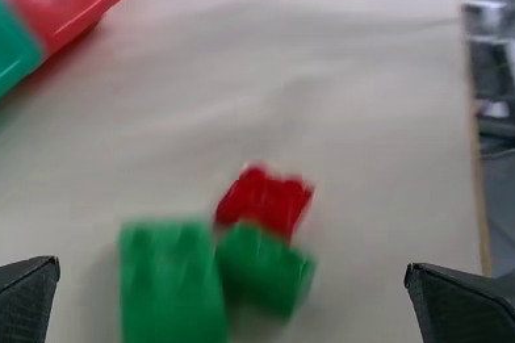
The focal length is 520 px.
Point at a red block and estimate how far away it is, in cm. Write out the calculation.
Location: (268, 200)
Endpoints: (227, 191), (303, 215)
Span in the image = sqrt((303 - 227)**2 + (215 - 191)**2) = 80 px
Physical span ~ 3.0 cm
Depth = focal length * physical span / span in the image = 520 * 3.0 / 80 = 19.5 cm
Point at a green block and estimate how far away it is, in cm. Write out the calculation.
Location: (172, 292)
Endpoints: (121, 300), (222, 297)
Span in the image = sqrt((222 - 121)**2 + (300 - 297)**2) = 101 px
Physical span ~ 3.1 cm
Depth = focal length * physical span / span in the image = 520 * 3.1 / 101 = 16.0 cm
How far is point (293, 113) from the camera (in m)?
0.264
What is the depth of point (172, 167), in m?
0.231
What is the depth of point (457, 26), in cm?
33.6
